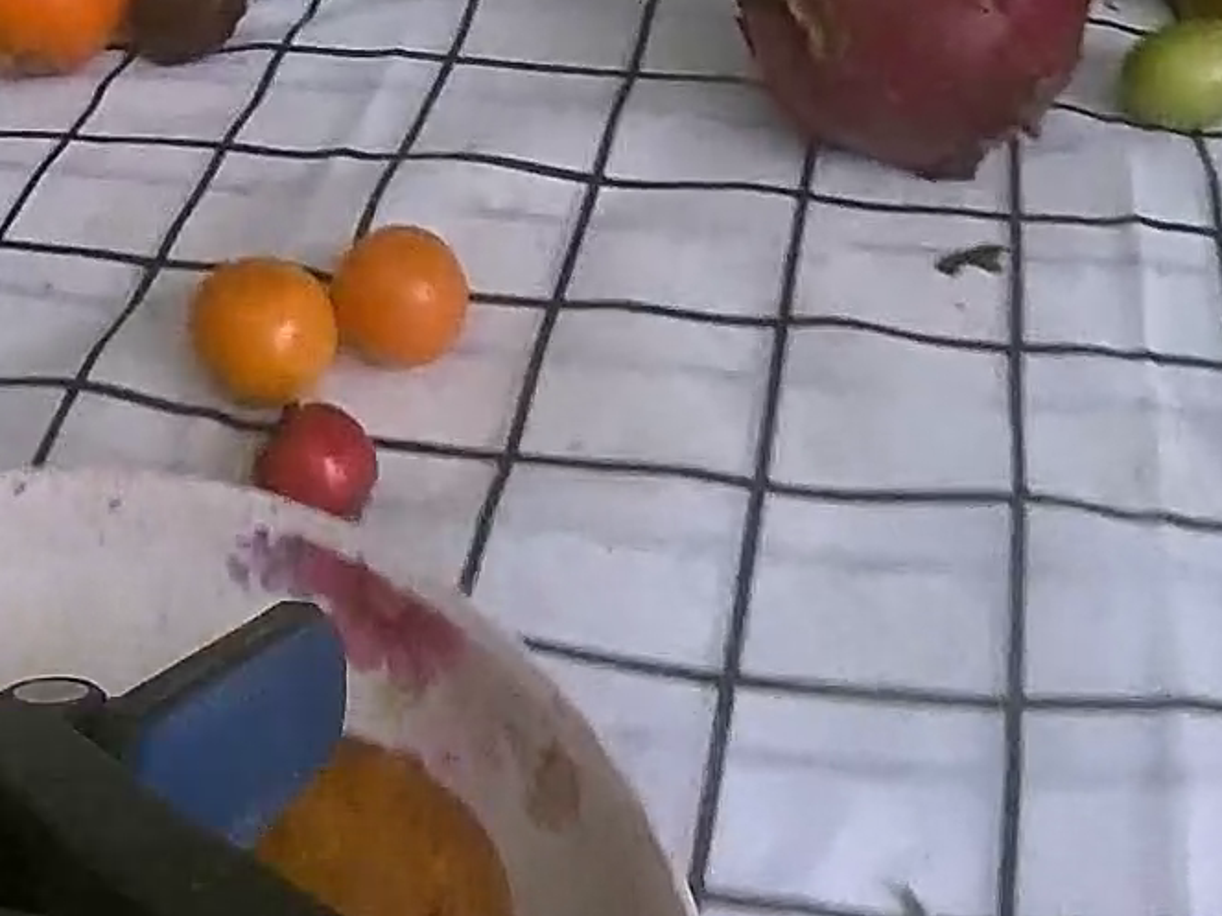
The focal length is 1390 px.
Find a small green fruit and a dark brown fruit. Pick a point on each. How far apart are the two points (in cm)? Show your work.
Small green fruit: pixel (1195, 72), depth ~ 31.5 cm
Dark brown fruit: pixel (190, 8), depth ~ 32.8 cm
Offset in the image plane ~ 25.1 cm
Depth offset = 32.8 - 31.5 = 1.3 cm
Straight-line distance = sqrt(offset in the image plane**2 + depth offset**2) = sqrt(25.1**2 + 1.3**2) = 25.1 cm
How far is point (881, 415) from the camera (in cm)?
26.0
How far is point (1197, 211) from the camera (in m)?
0.303
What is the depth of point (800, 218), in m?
0.299
